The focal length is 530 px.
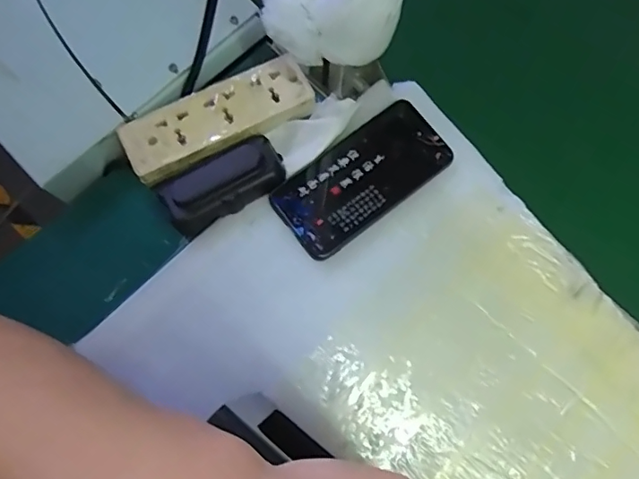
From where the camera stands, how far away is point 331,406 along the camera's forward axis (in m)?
0.419

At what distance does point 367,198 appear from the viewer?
45.2 centimetres

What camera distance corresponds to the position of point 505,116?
723mm

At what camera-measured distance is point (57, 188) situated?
45.9 centimetres

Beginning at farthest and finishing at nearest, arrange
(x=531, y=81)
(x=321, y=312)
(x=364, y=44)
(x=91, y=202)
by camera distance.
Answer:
1. (x=531, y=81)
2. (x=91, y=202)
3. (x=321, y=312)
4. (x=364, y=44)

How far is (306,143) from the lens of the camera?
0.470 meters

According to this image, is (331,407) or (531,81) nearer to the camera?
(331,407)

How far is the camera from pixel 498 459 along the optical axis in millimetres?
414

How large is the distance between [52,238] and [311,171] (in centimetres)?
24.4

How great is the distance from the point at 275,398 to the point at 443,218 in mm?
206

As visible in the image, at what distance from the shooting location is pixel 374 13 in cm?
36.2

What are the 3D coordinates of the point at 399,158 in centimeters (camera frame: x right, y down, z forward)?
(6.9, -7.1, 45.6)

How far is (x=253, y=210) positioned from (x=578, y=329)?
293 mm

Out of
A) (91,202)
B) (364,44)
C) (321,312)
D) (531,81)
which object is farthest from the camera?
(531,81)

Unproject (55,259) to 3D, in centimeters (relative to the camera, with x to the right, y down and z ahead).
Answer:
(-24.6, 1.8, 49.0)

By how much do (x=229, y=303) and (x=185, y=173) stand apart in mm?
120

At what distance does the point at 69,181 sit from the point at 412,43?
431mm

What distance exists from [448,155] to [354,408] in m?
0.231

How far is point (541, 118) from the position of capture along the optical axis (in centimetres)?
72.7

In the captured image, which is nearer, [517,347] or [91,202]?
[517,347]

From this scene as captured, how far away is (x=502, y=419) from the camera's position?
16.58 inches

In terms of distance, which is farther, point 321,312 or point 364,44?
point 321,312

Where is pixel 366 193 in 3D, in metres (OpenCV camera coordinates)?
(0.041, -0.039, 0.452)
